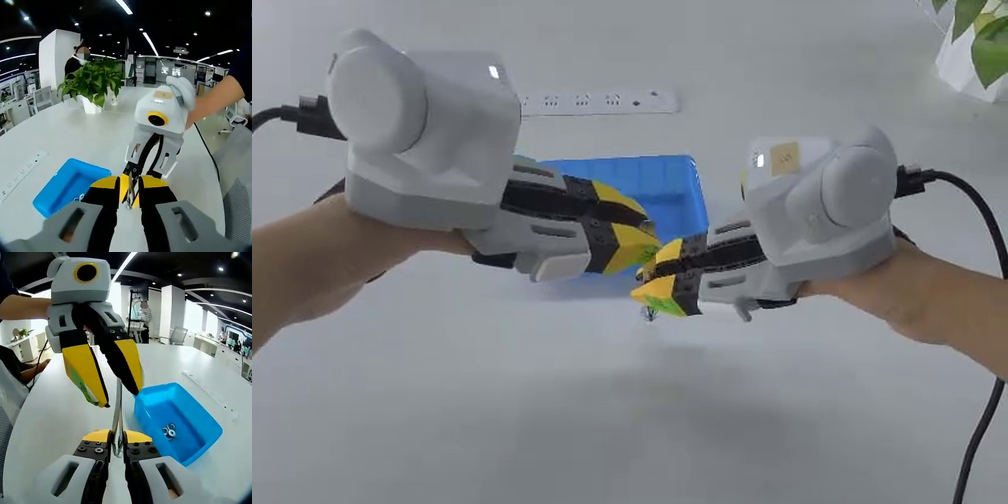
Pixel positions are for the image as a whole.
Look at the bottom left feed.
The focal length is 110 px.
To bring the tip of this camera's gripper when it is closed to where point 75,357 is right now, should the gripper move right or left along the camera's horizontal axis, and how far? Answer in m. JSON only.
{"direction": "left", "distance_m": 0.032}

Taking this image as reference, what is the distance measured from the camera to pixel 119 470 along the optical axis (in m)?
0.12

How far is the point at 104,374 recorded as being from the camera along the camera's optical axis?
1.216 ft

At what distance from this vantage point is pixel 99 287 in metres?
0.10

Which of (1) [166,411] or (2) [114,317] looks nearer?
(2) [114,317]

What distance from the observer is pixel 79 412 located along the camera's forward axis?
222mm

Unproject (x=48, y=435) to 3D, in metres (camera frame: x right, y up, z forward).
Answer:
(-0.149, -0.112, 0.155)

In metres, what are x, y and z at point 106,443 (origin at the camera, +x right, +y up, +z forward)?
(-0.015, -0.053, 0.077)

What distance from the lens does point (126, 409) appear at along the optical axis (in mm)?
242

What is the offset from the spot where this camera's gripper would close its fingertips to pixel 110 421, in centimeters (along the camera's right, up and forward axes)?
(-2.6, -2.3, 8.4)

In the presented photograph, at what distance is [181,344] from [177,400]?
7.583 feet

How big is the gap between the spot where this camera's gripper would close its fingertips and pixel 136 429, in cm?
8.4

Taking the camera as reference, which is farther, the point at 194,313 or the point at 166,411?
the point at 194,313

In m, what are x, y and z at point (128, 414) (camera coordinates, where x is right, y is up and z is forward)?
(0.006, -0.079, 0.229)

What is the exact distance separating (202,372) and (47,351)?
4.09 m

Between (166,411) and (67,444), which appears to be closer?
(67,444)

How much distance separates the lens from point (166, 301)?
325.4cm

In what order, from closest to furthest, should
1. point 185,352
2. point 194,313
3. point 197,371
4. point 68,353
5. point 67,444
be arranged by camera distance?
point 68,353
point 67,444
point 197,371
point 185,352
point 194,313

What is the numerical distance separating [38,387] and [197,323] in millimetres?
5822

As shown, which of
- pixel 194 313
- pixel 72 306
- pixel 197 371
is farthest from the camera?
pixel 194 313

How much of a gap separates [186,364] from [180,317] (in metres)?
4.12

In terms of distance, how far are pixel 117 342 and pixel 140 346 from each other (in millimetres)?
668

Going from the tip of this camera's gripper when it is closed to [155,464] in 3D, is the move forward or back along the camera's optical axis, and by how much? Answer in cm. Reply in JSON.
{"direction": "back", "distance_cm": 7.4}

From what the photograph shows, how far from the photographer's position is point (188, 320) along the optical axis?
3847mm

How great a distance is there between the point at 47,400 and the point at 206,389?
51.0 cm

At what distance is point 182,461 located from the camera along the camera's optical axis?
0.431ft

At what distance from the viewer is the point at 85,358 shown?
0.08m
